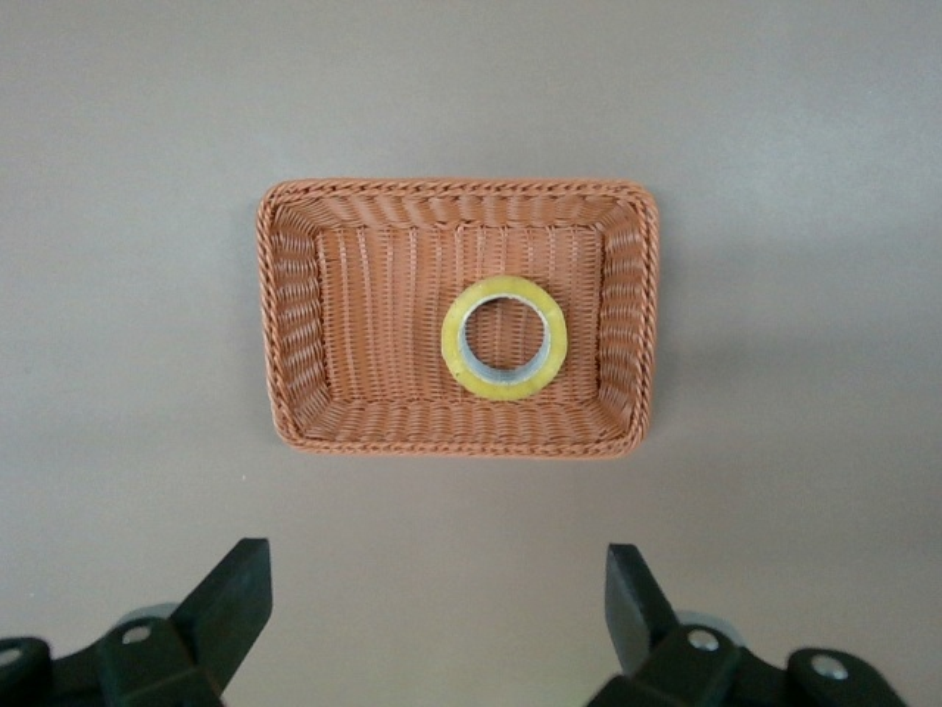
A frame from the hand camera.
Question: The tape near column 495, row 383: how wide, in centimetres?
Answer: 11.1 cm

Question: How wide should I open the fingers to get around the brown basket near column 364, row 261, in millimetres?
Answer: 241 mm

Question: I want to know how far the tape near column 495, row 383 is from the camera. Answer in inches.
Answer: 20.3 in

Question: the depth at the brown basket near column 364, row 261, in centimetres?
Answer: 54.7 cm

